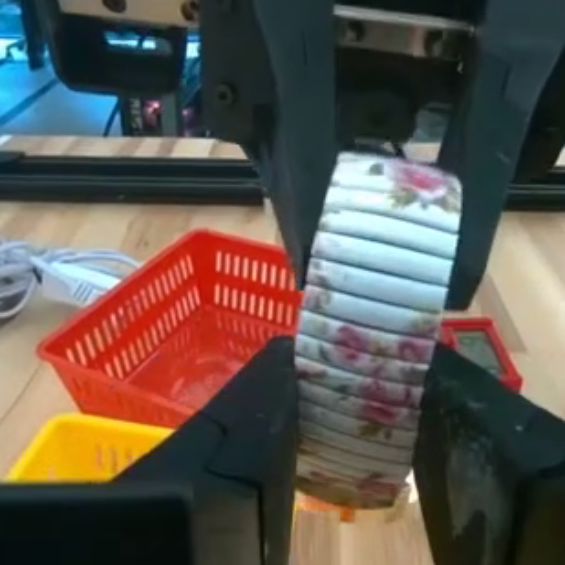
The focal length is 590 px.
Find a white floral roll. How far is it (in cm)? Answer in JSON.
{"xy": [388, 234], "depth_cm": 8.9}
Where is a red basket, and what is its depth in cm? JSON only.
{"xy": [152, 348], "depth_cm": 37.7}
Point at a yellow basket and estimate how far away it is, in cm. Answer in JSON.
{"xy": [86, 447], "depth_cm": 25.7}
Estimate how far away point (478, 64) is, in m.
0.115
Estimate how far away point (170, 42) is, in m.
0.164
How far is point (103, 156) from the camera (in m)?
0.633
